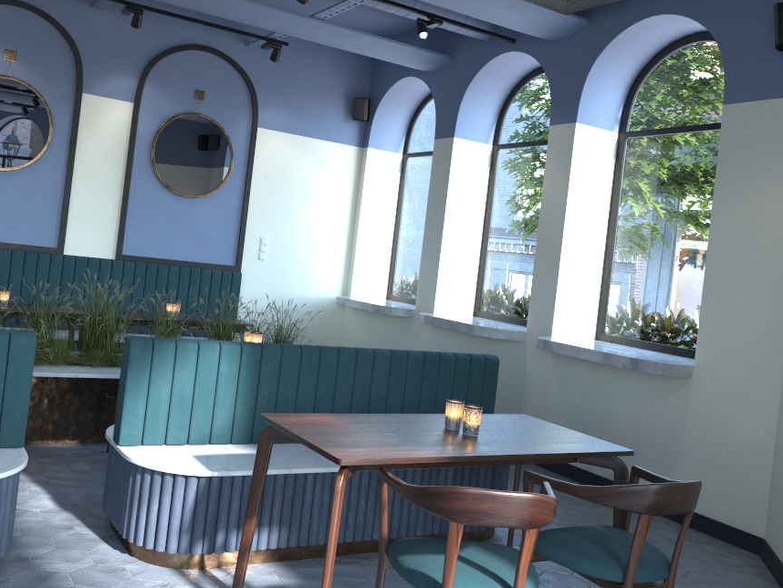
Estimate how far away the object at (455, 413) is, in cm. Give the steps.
Endpoints: (455, 399), (451, 430)
True size ≈ 13.6 cm
Apparent size = sqrt((455 - 451)^2 + (430 - 399)^2) = 31 px
Focal length ≈ 810 px
Depth = focal length * true size / apparent size = 810 * 13.6 / 31 = 355.4 cm
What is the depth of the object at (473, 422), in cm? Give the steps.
Endpoints: (473, 404), (469, 436)
True size ≈ 13.3 cm
Apparent size = sqrt((473 - 469)^2 + (436 - 404)^2) = 32 px
Depth = focal length * true size / apparent size = 810 * 13.3 / 32 = 336.7 cm
